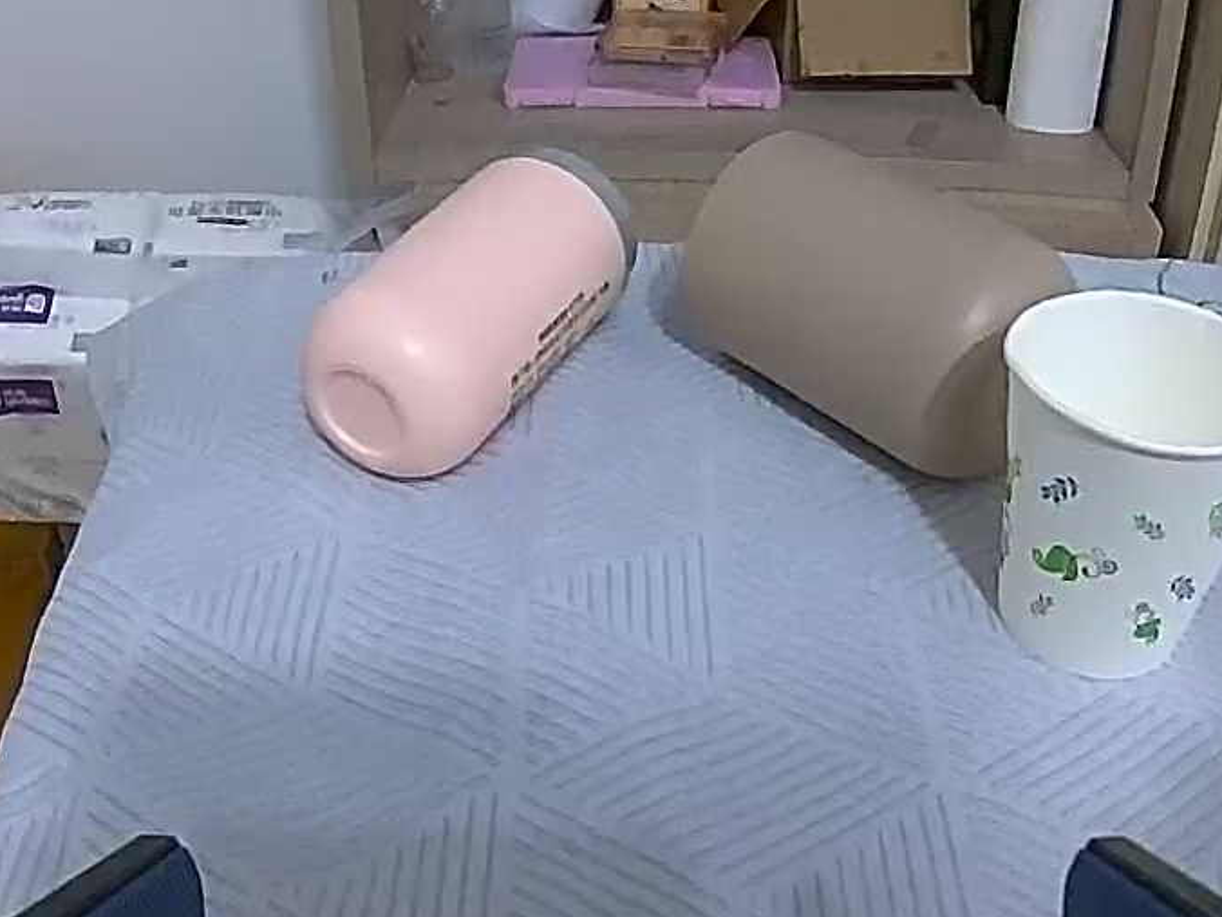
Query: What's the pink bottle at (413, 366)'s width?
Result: 6 centimetres.
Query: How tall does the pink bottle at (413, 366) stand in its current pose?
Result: 6 centimetres.
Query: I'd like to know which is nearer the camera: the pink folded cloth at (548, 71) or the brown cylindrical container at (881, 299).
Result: The brown cylindrical container.
